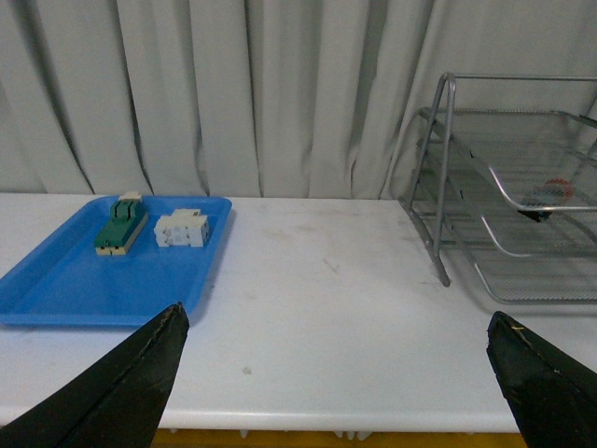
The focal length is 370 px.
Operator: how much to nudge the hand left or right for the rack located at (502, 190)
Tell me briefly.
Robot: Approximately 21.3 centimetres to the right.
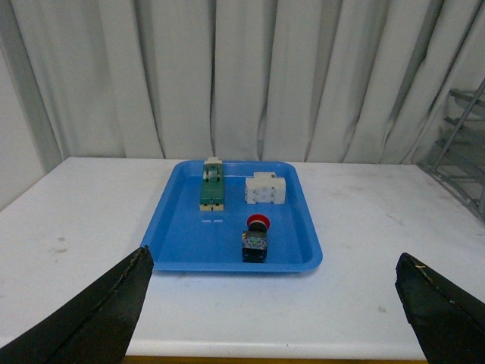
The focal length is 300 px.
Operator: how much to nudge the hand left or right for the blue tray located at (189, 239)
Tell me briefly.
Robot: Approximately 9.4 centimetres to the left.
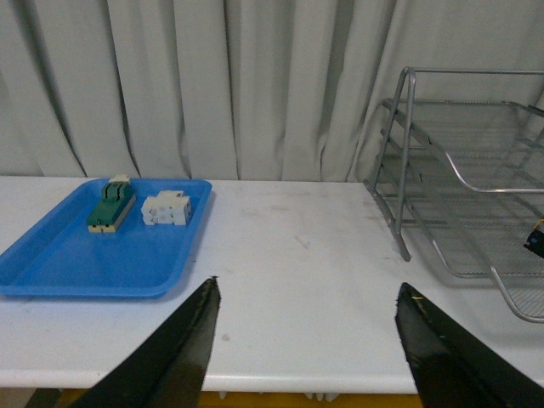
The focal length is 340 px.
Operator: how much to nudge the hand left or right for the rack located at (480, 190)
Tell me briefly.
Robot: Approximately 23.3 centimetres to the right.
